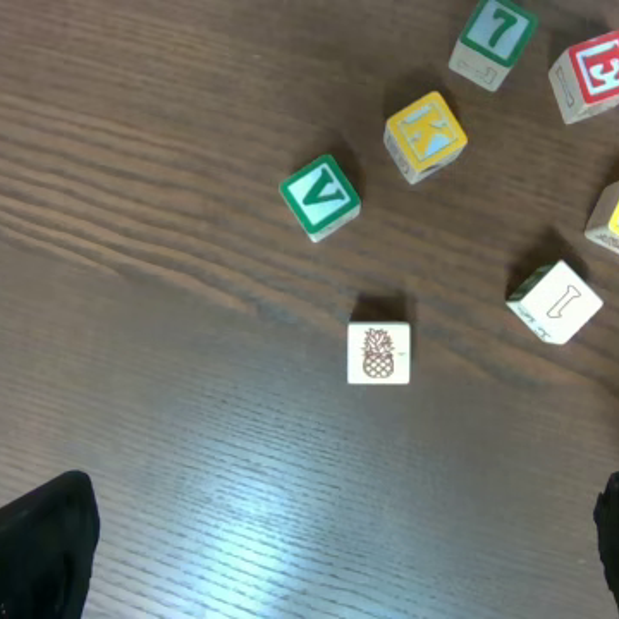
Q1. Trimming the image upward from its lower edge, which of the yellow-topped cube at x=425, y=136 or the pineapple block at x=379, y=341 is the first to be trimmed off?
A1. The pineapple block

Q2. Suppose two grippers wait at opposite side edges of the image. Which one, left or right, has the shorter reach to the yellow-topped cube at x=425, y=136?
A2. Right

